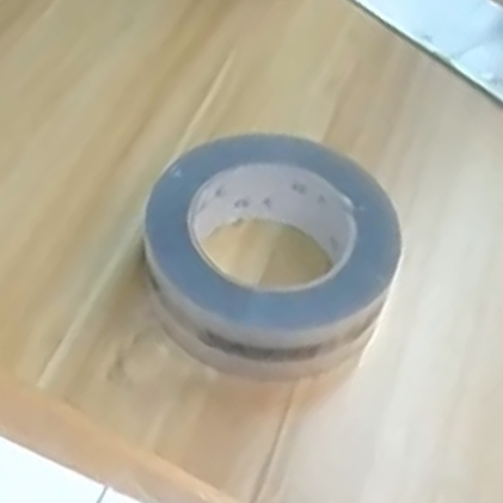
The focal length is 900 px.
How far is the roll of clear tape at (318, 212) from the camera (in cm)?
44.2
